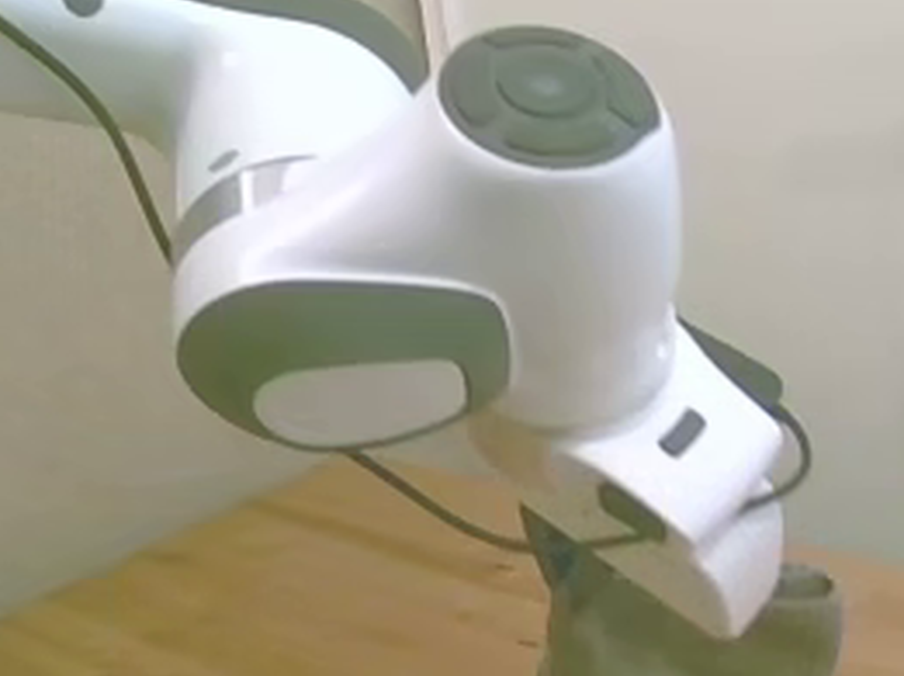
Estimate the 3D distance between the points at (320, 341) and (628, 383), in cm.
12.5
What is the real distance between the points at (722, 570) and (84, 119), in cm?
29.3
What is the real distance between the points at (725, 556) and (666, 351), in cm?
8.5
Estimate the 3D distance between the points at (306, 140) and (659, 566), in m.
0.24
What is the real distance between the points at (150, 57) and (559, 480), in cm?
21.8
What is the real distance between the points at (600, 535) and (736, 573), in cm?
7.6
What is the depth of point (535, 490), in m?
0.60
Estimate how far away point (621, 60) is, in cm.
44.0
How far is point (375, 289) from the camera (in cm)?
42.6
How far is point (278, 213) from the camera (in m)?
0.43
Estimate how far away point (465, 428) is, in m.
0.61
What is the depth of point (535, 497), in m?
0.61
